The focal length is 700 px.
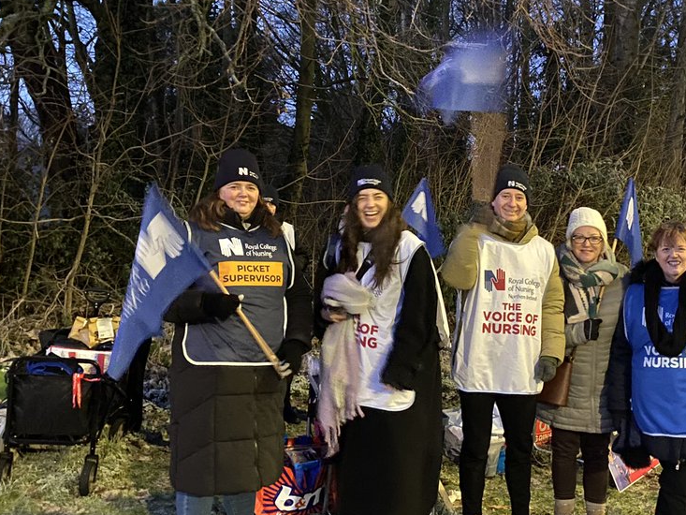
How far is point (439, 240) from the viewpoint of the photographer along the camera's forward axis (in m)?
5.08

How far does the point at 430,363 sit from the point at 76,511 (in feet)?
7.74

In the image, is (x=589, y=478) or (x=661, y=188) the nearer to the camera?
(x=589, y=478)

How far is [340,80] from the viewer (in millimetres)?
9174

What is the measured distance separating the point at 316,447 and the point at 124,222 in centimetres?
513

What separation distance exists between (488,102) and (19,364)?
24.1 feet

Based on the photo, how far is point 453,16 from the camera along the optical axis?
10.7m

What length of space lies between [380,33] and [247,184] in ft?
7.19

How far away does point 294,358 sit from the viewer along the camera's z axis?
3.33 meters

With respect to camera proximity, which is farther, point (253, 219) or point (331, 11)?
point (331, 11)

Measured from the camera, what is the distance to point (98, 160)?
25.4ft

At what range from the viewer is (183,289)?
313cm

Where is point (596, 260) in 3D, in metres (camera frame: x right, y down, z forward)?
(1.36, 0.02, 3.67)

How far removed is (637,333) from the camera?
329 centimetres

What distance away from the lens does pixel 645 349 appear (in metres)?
3.25

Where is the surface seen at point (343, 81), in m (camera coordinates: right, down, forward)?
(0.02, -2.18, 8.68)

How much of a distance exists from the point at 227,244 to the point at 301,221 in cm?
589

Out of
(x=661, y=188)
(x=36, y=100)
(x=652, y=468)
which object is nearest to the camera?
(x=652, y=468)

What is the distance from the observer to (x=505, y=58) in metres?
10.3

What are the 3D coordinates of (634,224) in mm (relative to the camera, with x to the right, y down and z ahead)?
(2041, -230, 4744)

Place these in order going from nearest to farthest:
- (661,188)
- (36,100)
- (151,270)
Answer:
1. (151,270)
2. (36,100)
3. (661,188)

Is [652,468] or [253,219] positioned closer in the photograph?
[253,219]

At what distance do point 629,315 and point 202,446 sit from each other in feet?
6.81
